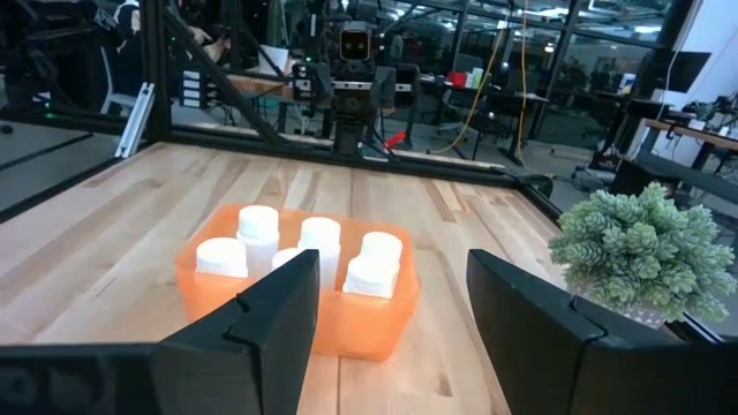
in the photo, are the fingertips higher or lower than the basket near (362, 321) higher
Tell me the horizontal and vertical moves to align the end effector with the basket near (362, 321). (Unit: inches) 0.5 to the left, 4.7 down
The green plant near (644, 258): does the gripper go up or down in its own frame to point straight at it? down
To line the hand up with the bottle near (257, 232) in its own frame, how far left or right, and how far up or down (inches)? 4.3 to the left, 3.4 down
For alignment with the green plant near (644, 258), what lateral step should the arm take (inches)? 9.3 to the right
